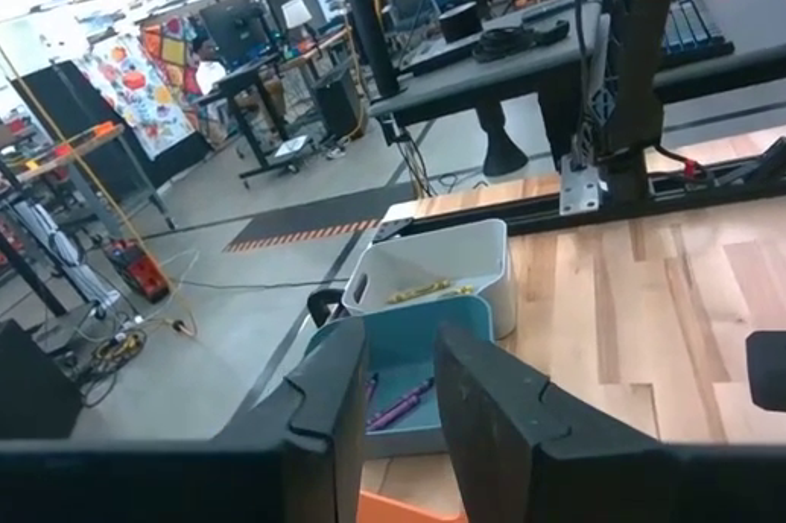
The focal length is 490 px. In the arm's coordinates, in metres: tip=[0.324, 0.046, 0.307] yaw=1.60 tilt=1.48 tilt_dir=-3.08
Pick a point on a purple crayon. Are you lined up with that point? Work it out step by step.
Purple crayon: at (421, 388)
Spot straight below the gripper: below the image
Offset right in the image ~ -0.050 m
Offset up in the image ~ 0.320 m
Image right, in the arm's axes = (cos(yaw), sin(yaw)) = (cos(1.60), sin(1.60)) = (-0.029, 1.000)
Image up, in the arm's axes = (-sin(yaw), cos(yaw)) = (-1.000, -0.029)
Move = offset right * image right + offset up * image up = -0.050 * (-0.029, 1.000) + 0.320 * (-1.000, -0.029) = (-0.319, -0.059) m
Target = tip + move = (0.324, 0.046) + (-0.319, -0.059) = (0.005, -0.013) m
Distance to move = sqrt((-0.319)**2 + (-0.059)**2) = 0.324 m
Lined up (within 0.02 m)? 0.324 >= 0.02, so no
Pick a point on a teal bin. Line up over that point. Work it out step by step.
Teal bin: at (402, 327)
Spot straight below the gripper: below the image
Offset right in the image ~ -0.050 m
Offset up in the image ~ 0.364 m
Image right, in the arm's axes = (cos(yaw), sin(yaw)) = (cos(1.60), sin(1.60)) = (-0.029, 1.000)
Image up, in the arm's axes = (-sin(yaw), cos(yaw)) = (-1.000, -0.029)
Move = offset right * image right + offset up * image up = -0.050 * (-0.029, 1.000) + 0.364 * (-1.000, -0.029) = (-0.363, -0.061) m
Target = tip + move = (0.324, 0.046) + (-0.363, -0.061) = (-0.039, -0.015) m
Distance to move = sqrt((-0.363)**2 + (-0.061)**2) = 0.368 m
Lined up before moving (within 0.02 m)? 0.368 >= 0.02, so no
